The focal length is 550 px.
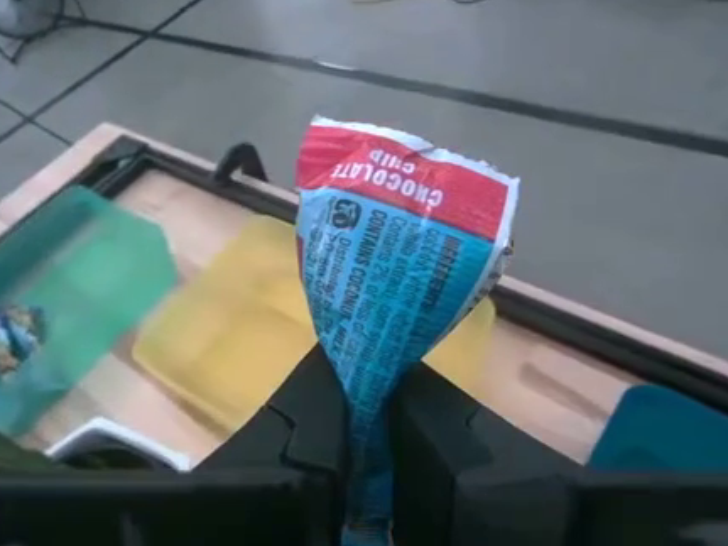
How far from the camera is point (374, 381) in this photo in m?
0.085

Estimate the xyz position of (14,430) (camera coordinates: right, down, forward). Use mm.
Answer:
(-327, 147, 477)

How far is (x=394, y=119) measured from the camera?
2110 millimetres

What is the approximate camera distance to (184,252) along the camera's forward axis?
1.986 feet

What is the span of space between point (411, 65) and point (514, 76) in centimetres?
43.6

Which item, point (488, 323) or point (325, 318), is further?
point (488, 323)

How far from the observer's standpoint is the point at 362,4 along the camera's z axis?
278.5cm

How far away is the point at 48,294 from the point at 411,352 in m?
0.634

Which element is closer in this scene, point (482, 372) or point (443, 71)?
point (482, 372)

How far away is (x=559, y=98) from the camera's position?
2030 millimetres

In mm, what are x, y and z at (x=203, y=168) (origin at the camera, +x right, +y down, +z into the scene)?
(-206, -134, 679)

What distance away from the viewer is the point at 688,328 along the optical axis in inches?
54.45

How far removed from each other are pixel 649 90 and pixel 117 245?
193.9 centimetres

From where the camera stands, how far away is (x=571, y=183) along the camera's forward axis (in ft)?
5.743

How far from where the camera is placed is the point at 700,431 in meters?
0.369

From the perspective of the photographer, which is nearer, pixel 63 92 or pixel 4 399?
pixel 4 399

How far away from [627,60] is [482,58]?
523 millimetres

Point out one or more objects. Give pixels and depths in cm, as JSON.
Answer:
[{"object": "blue bar", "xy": [392, 278], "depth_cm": 8.1}]
